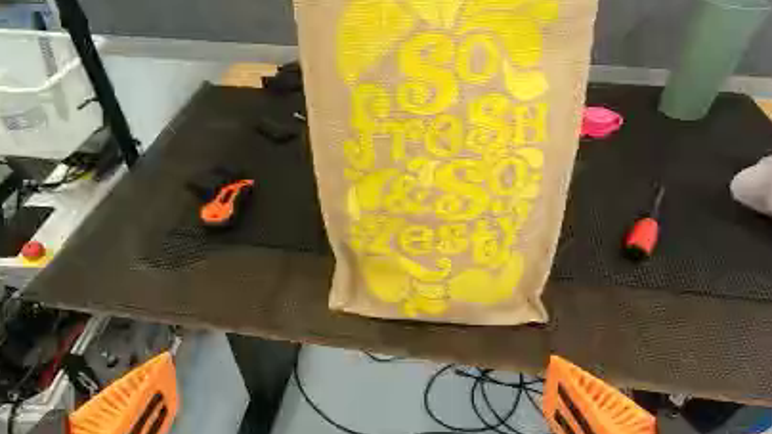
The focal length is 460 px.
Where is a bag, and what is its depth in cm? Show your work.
Pixel: (450, 159)
Endpoints: (309, 123), (587, 86)
Size in the image = √((587 - 309)² + (123 - 86)²) = 280 px
Physical size ≈ 21.3 cm
Depth = focal length × physical size / size in the image = 460 × 21.3 / 280 = 35.0 cm
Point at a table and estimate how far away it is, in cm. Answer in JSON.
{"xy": [182, 228], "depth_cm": 56.8}
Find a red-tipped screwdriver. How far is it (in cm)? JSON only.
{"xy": [646, 228], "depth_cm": 51.8}
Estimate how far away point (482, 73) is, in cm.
32.6
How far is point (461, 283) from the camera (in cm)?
41.8
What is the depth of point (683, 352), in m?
0.44
